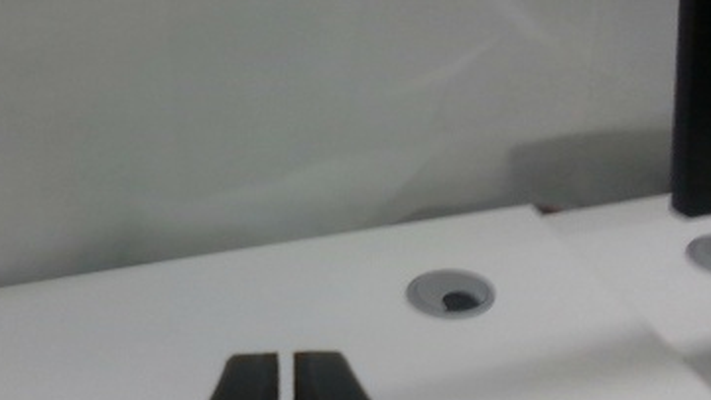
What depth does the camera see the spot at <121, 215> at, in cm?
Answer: 64.9
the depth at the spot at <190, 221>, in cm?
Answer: 67.3
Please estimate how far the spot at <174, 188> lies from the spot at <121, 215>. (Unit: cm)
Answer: 4.5
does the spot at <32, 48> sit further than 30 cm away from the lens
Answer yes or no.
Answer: Yes.
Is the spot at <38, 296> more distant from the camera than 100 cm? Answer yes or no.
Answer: No.
